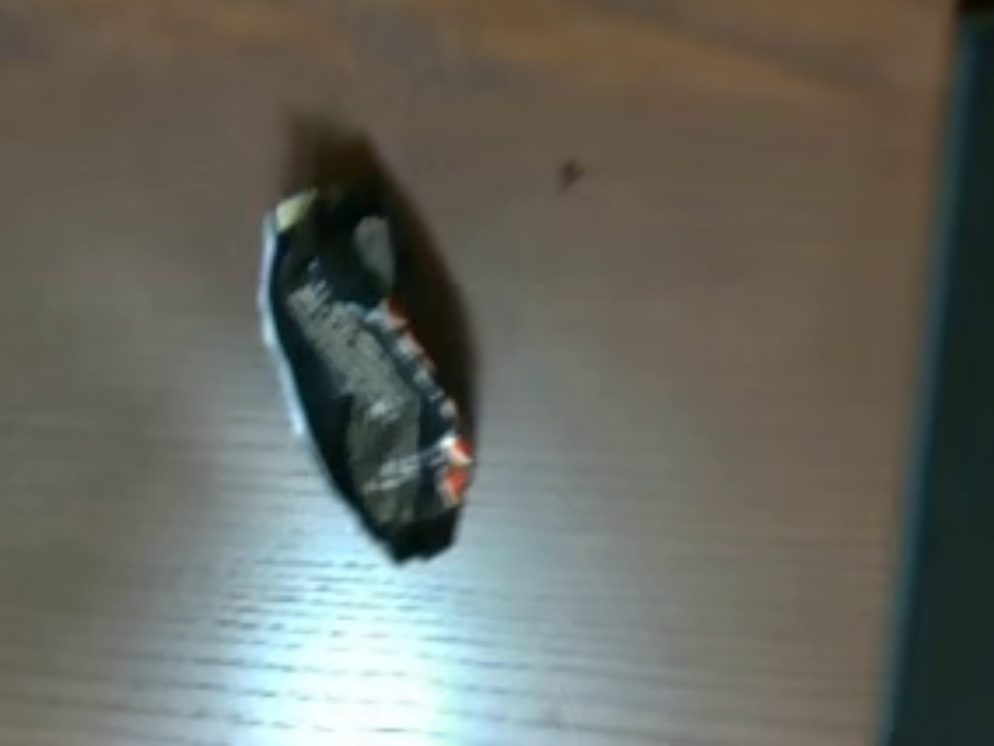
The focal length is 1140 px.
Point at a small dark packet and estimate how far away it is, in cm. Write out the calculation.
Location: (369, 408)
Endpoints: (307, 190), (418, 555)
Span in pixels = sqrt((418 - 307)^2 + (555 - 190)^2) = 382 px
True span: about 7.8 cm
Distance = focal length * true span / span in pixels = 1140 * 7.8 / 382 = 23.3 cm
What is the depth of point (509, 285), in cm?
24.5
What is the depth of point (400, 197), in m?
0.238
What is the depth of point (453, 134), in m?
0.234
